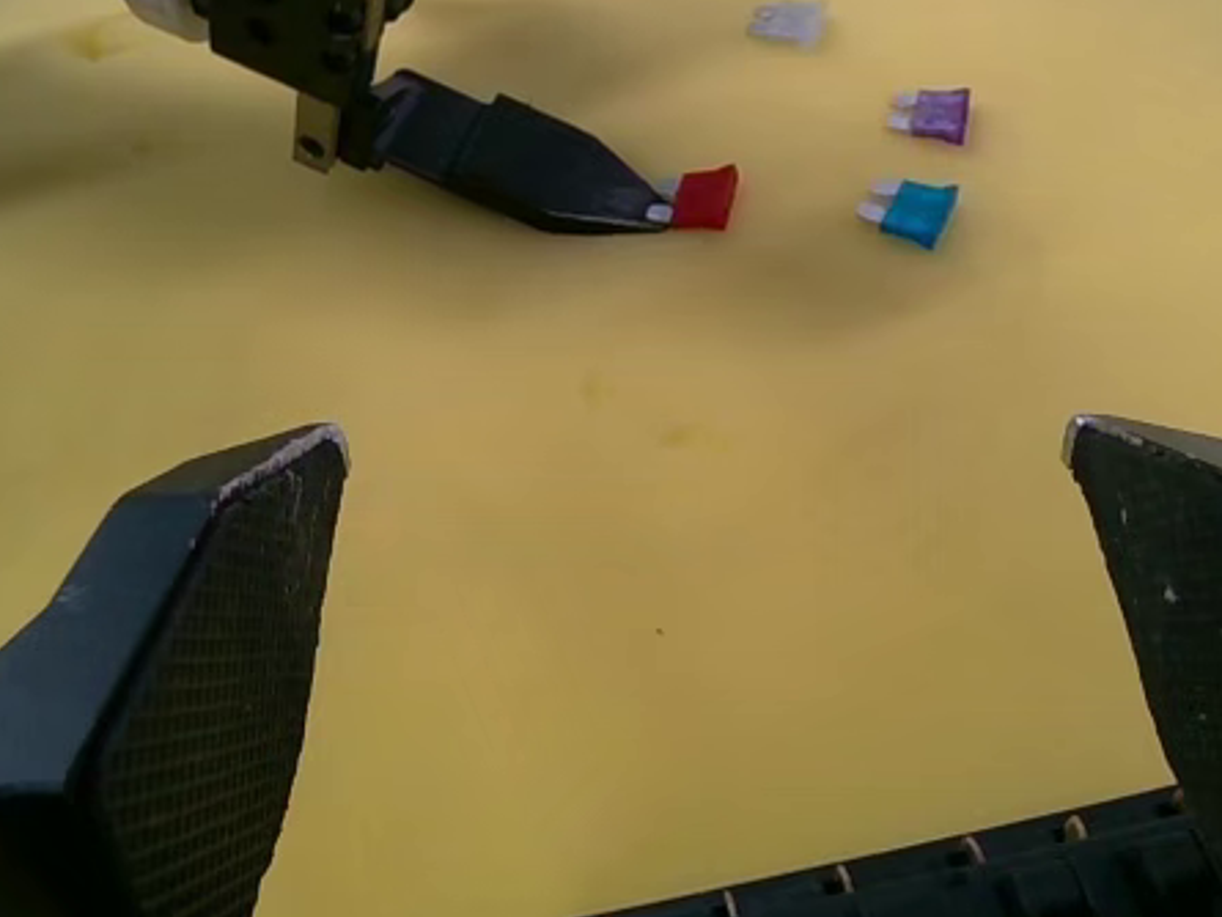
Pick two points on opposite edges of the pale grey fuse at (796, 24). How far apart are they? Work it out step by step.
Physical span ≈ 2.1 cm
Opposite edges: (748, 24), (825, 24)
Span in pixels = 825 - 748 = 77 px
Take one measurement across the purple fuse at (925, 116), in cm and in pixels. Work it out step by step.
Physical span ≈ 1.8 cm
Opposite edges: (891, 116), (967, 116)
Span in pixels = 967 - 891 = 76 px
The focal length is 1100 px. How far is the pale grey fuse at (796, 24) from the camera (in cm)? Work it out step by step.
Depth = focal length * physical span / span in pixels = 1100 * 2.1 / 77 = 30.0 cm
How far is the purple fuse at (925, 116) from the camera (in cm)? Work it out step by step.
Depth = focal length * physical span / span in pixels = 1100 * 1.8 / 76 = 26.1 cm
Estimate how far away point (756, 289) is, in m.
0.224
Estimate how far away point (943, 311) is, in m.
0.218
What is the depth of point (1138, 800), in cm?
13.4
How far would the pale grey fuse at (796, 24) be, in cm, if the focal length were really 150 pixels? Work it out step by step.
Depth = focal length * physical span / span in pixels = 150 * 2.1 / 77 = 4.1 cm
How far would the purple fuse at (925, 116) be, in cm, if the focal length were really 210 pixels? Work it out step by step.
Depth = focal length * physical span / span in pixels = 210 * 1.8 / 76 = 5.0 cm
